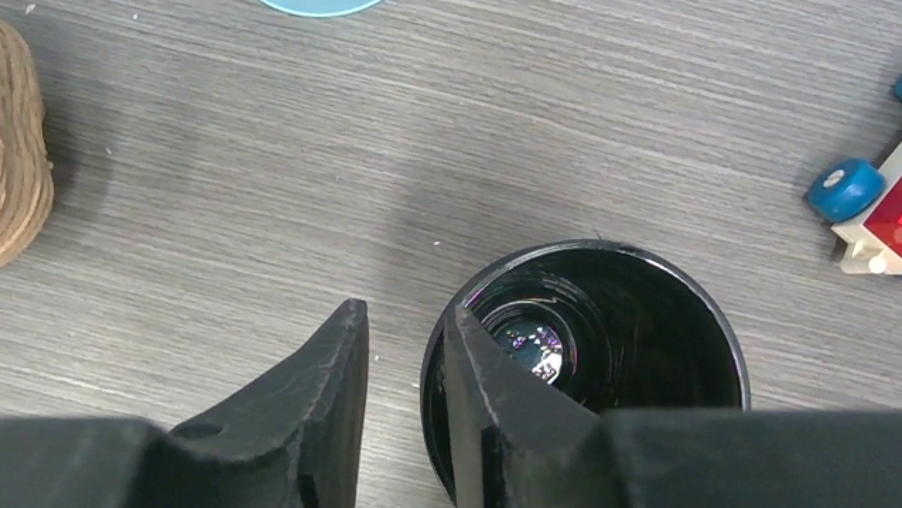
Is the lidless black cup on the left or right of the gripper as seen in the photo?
Right.
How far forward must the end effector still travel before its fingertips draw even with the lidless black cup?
0.038 m.
